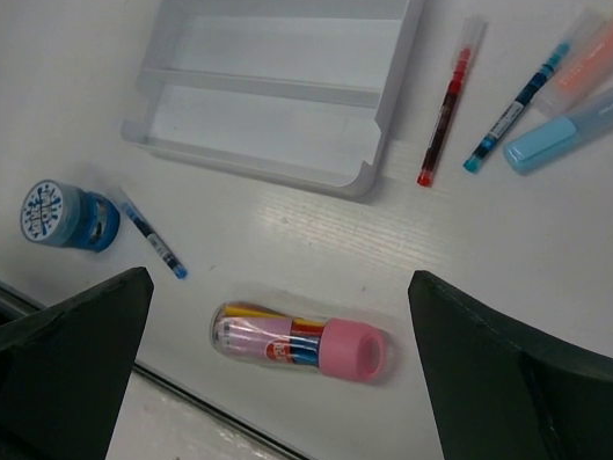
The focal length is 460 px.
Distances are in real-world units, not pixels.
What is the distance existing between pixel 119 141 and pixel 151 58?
3.93 inches

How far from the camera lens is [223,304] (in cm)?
37.1

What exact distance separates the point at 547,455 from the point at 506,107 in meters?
0.321

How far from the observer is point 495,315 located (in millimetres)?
104

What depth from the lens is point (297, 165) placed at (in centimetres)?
40.3

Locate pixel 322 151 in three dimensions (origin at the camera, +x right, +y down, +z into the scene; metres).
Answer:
(0.014, -0.069, 0.395)

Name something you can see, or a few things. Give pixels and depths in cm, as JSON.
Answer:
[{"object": "light-blue marker", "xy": [577, 123], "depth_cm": 31.0}]

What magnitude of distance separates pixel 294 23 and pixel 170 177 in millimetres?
195

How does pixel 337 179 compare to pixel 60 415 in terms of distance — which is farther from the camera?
pixel 337 179

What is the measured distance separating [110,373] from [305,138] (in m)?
0.314

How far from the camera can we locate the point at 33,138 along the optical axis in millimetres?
565

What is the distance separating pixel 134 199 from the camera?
0.476 metres

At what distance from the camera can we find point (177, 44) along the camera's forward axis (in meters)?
0.483

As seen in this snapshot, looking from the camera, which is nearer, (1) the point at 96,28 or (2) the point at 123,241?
(2) the point at 123,241

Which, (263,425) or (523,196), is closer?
(523,196)

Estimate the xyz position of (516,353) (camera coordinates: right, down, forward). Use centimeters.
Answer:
(3.7, 2.2, 8.1)

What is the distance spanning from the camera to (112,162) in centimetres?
49.9

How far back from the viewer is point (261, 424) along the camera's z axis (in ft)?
1.232
